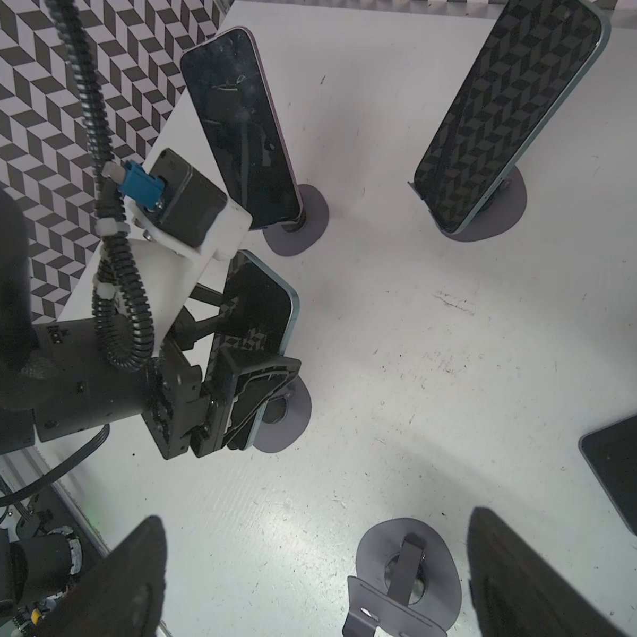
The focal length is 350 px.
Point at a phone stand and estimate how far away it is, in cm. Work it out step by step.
Pixel: (291, 237)
Opposite edges: (275, 253), (322, 195)
Apparent size = √((322 − 275)² + (253 − 195)²) = 75 px
Actual size ≈ 8.4 cm
Depth = focal length × actual size / apparent size = 350 × 8.4 / 75 = 39.2 cm
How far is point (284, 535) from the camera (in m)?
0.34
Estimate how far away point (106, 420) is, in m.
0.20
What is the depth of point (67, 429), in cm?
18.3
